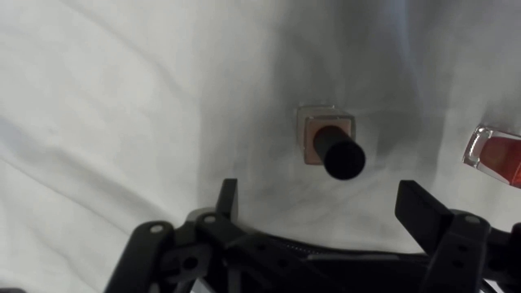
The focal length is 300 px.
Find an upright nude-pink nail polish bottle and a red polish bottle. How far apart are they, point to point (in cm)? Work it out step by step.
Upright nude-pink nail polish bottle: at (311, 142), depth ≈ 15.5 cm
Red polish bottle: at (498, 156), depth ≈ 17.2 cm
Difference in the image plane ≈ 11.1 cm
Depth difference = 17.2 - 15.5 = 1.7 cm
Total distance = √(difference in the image plane² + depth difference²) = √(11.1² + 1.7²) = 11.2 cm
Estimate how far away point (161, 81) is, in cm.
19.3
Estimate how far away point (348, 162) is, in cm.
12.2
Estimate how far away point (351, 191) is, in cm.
20.7
